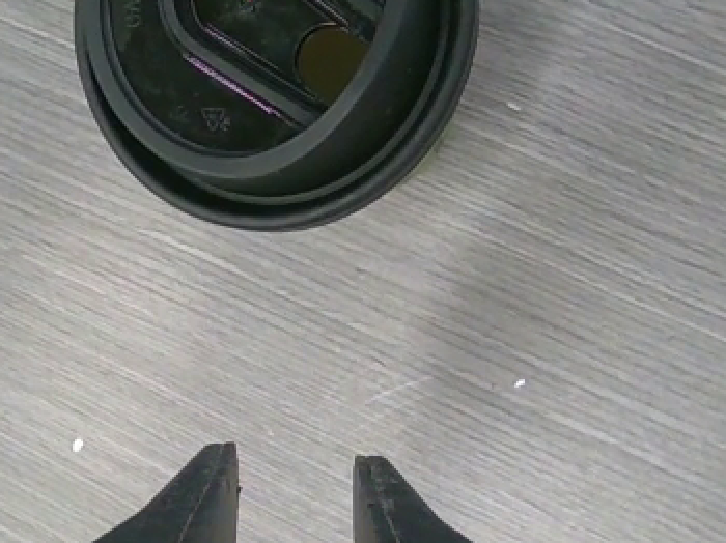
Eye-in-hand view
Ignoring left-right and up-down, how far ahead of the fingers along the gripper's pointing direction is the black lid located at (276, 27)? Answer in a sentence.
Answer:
Projected onto the approach axis, the distance from the fingertips to the black lid located at (276, 27) comes to 76 millimeters.
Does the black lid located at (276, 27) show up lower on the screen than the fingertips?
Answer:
No.
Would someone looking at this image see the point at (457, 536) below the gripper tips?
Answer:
Yes.
